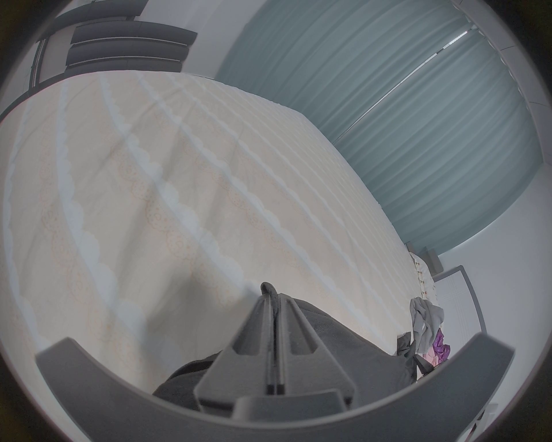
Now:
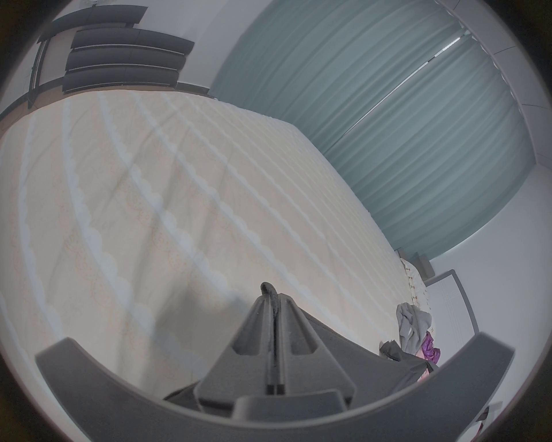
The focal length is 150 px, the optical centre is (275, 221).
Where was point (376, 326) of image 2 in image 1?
[394, 321]
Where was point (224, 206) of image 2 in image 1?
[237, 181]
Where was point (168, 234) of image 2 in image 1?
[167, 209]
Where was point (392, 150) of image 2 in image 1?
[402, 141]
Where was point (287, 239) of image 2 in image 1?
[308, 224]
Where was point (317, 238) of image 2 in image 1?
[336, 224]
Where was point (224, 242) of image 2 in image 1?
[238, 222]
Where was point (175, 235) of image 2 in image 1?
[176, 211]
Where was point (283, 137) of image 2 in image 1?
[292, 123]
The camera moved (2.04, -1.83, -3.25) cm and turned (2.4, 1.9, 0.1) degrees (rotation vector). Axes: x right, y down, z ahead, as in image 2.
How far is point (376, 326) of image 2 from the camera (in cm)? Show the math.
Same point in image 1: (394, 321)
Lens distortion: too large to triangulate
Depth by eye ≈ 29.4 cm
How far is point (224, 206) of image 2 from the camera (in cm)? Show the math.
Same point in image 1: (237, 181)
Lens distortion: small
Corrected for the turn = (237, 181) rotated by (-2.4, -1.9, -0.1) degrees = (232, 187)
Disparity in y = 187 − 206 = -19 px
Pixels from centre = 187 − 221 = -34 px
Depth = (focal length × move down − pixels from centre × move ahead) ÷ disparity = (150 × (-1.83) − (-34) × (-3.25)) ÷ (-19) = (-274.5 − 110.5) ÷ (-19) = -385 ÷ (-19) = 20.3 cm
